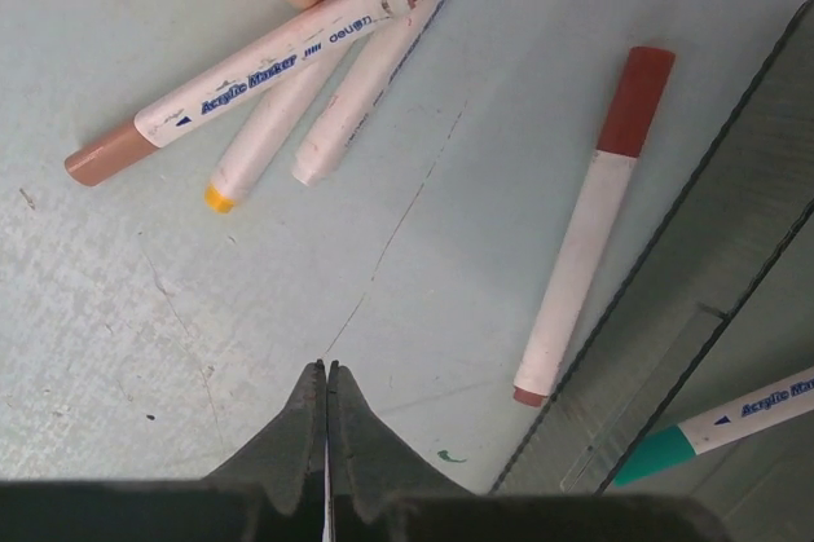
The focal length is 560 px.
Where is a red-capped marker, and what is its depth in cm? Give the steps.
Pixel: (588, 233)
Edges: (529, 405), (654, 48)
Apparent size = sqrt((654 - 529)^2 + (405 - 48)^2) = 378 px
Physical size ≈ 12.6 cm
Depth = focal length * physical size / apparent size = 560 * 12.6 / 378 = 18.7 cm
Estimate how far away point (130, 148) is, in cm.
17.3
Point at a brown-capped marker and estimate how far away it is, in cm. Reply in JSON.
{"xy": [234, 84], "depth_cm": 16.0}
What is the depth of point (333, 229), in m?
0.195
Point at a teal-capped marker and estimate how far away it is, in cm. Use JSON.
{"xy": [743, 414], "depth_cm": 20.0}
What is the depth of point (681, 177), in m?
0.184
